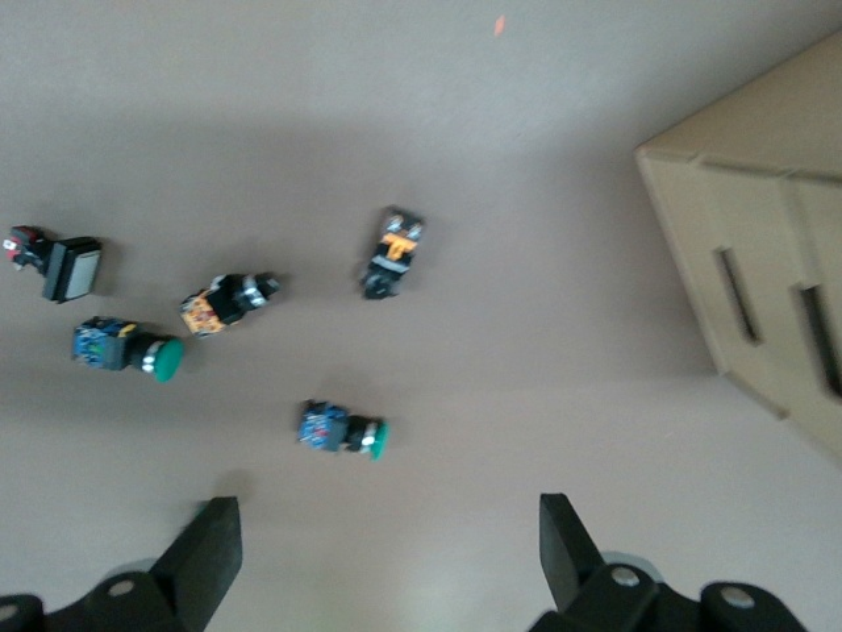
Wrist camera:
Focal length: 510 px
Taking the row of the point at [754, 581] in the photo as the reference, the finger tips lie above it.
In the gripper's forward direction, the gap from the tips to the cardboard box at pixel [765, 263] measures 161 millimetres.
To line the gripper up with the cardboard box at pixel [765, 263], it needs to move 227 millimetres to the right.
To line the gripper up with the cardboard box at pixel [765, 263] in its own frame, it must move 75 millimetres up.
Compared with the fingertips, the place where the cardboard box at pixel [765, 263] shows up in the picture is higher.
